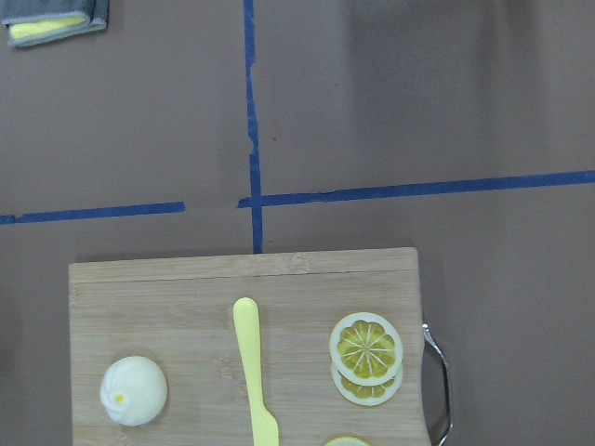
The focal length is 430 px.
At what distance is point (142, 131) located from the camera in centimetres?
42.8

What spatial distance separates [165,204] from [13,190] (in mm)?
178

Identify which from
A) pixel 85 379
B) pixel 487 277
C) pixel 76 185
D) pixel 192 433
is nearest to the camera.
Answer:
pixel 487 277

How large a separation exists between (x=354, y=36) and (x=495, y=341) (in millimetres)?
290

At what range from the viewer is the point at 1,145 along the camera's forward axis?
1.517 feet

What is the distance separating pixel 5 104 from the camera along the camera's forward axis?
464 mm

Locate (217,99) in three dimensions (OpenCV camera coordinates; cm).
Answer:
(-7.8, -11.7, 41.3)

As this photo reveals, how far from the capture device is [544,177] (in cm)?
35.0

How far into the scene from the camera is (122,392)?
0.363 m

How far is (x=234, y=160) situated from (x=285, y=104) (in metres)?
0.071

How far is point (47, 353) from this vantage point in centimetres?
43.8

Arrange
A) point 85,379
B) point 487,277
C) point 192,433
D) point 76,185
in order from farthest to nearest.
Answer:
point 76,185 → point 85,379 → point 192,433 → point 487,277

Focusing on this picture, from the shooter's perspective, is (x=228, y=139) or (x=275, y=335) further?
(x=228, y=139)

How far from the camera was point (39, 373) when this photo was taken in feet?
1.439

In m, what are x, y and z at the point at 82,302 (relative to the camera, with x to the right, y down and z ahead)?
(-0.209, 0.078, 0.415)

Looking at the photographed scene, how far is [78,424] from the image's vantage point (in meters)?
0.408

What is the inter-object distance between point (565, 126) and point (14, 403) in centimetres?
58.5

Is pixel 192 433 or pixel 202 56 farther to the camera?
pixel 202 56

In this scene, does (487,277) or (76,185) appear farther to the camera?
(76,185)

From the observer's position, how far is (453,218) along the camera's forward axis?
1.193 feet

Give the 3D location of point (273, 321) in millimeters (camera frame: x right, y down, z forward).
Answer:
(-22, 87, 374)

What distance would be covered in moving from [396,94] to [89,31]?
0.322 m

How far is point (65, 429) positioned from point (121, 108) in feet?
1.077
